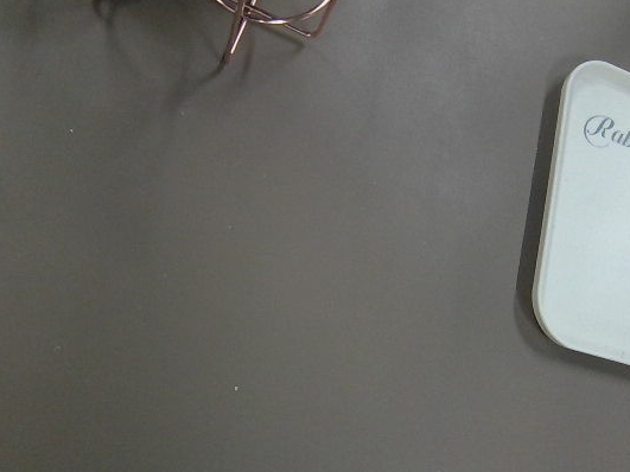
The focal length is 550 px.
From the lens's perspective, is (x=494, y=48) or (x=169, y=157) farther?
(x=494, y=48)

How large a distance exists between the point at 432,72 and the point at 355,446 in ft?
0.848

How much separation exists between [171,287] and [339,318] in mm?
104

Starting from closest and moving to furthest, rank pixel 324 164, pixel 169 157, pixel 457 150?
pixel 169 157 < pixel 324 164 < pixel 457 150

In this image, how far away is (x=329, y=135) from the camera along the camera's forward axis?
365mm

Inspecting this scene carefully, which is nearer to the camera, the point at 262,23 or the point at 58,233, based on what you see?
the point at 58,233

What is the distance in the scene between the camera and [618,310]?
1.323ft

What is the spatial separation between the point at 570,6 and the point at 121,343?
41.7cm

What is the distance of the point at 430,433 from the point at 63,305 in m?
0.233

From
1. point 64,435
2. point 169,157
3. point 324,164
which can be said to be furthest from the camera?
point 324,164

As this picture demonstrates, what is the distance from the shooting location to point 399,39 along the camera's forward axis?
39.3 centimetres

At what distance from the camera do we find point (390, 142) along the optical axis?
376mm

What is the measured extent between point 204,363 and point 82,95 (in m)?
0.172

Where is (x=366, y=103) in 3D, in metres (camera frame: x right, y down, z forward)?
(0.034, -0.089, 0.376)

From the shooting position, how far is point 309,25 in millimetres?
375

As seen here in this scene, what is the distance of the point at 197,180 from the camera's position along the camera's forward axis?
0.335m

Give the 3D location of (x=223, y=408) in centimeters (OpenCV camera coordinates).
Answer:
(-5.3, 10.0, 31.5)

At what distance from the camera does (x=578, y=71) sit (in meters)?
0.418

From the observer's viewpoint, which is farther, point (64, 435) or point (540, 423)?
point (540, 423)

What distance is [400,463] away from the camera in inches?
13.33

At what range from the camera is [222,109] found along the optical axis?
1.139ft

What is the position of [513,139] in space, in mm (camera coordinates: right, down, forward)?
(144, -70, 405)
